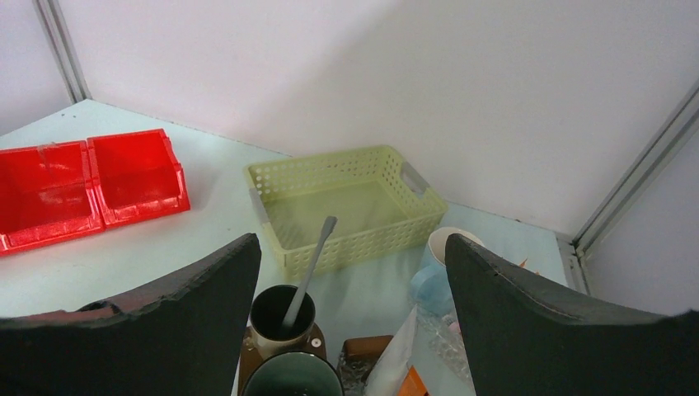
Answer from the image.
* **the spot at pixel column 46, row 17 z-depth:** 0.743 meters
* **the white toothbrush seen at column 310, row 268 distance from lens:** 0.380 meters
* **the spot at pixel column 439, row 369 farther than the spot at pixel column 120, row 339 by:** 0.394 meters
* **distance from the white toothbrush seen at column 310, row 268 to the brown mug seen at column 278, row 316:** 0.069 meters
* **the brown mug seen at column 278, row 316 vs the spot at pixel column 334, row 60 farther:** the spot at pixel column 334, row 60
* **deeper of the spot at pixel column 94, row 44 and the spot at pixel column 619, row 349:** the spot at pixel column 94, row 44
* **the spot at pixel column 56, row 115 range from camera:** 0.774 meters
